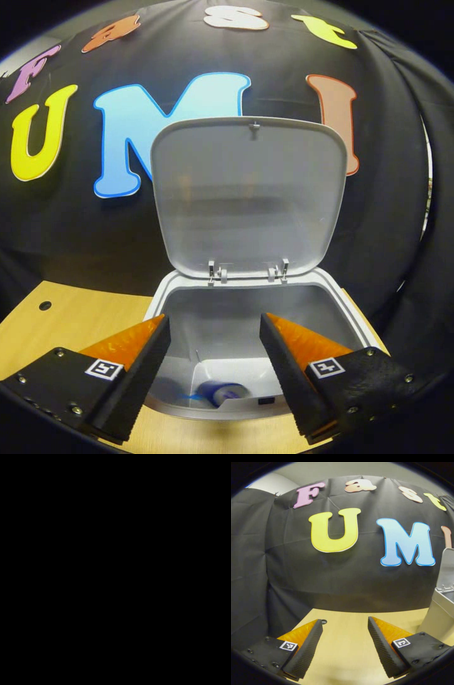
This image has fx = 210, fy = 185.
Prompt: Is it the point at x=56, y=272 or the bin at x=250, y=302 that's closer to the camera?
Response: The bin at x=250, y=302

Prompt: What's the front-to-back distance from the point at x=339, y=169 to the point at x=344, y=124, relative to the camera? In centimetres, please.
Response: About 19.5 centimetres

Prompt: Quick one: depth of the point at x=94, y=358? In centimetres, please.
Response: About 5.8 centimetres

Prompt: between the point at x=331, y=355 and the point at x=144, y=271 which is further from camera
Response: The point at x=144, y=271

